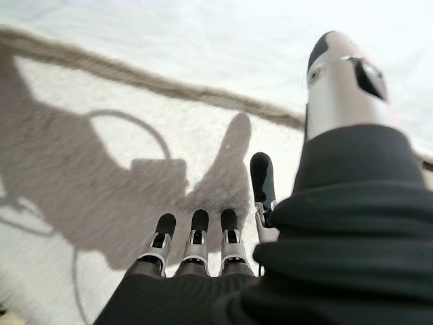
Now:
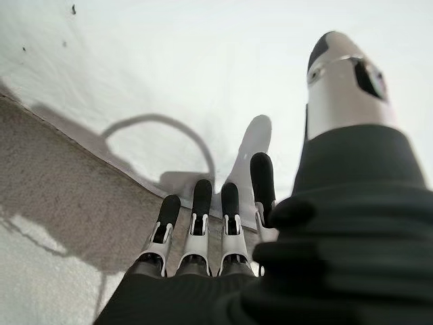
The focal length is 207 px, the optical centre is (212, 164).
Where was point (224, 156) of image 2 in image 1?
[279, 79]
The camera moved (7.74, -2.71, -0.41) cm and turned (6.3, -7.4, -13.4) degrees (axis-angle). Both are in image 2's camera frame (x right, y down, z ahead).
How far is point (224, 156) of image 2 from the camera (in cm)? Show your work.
Match in image 1: (279, 79)
Lens distortion: small
Without the rotation = (279, 79) rotated by (-6.3, 7.4, 13.4) degrees = (323, 121)
Disparity in x = 323 - 224 = 99 px
Pixels from centre = 323 - 212 = 111 px
Depth = (focal length * move right - pixels from centre * move ahead) / disparity = (207 * 7.74 - 111 * (-0.41)) / 99 = (1602.18 - (-45.51)) / 99 = 1647.69 / 99 = 16.6 cm
